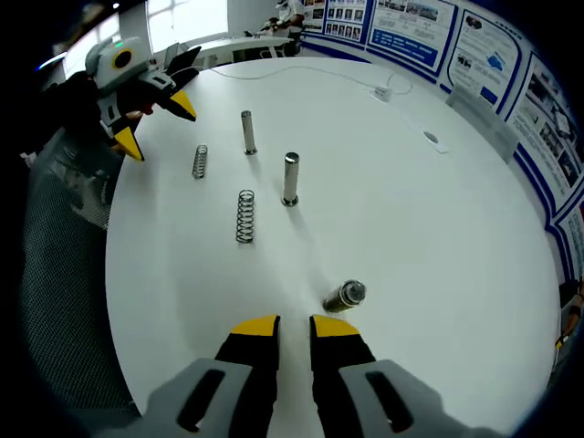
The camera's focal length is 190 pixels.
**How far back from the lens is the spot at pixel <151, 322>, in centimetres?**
The camera is 12.1 centimetres from the spot at pixel <151, 322>.

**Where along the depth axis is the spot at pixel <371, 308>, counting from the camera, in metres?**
Close to 0.143 metres.

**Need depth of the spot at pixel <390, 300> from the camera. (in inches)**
Looks like 5.8 inches.

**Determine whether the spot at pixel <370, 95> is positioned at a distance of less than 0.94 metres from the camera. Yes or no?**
Yes.

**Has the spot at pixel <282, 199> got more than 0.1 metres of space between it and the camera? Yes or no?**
Yes.

